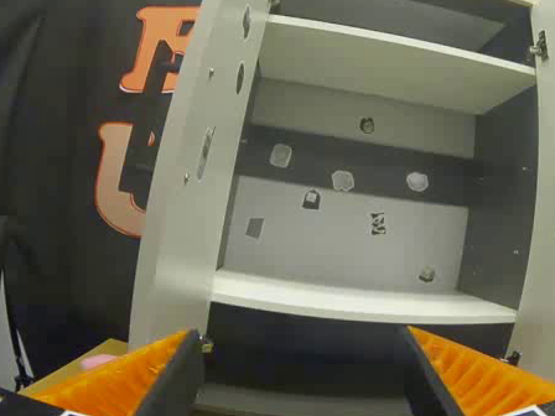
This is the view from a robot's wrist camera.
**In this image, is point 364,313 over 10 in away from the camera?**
yes

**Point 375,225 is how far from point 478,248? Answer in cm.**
Around 21.8 cm.

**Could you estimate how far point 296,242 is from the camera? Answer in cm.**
Somewhere near 79.2 cm.

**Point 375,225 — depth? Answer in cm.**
The camera is 79.1 cm from point 375,225.

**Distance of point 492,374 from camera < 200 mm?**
yes

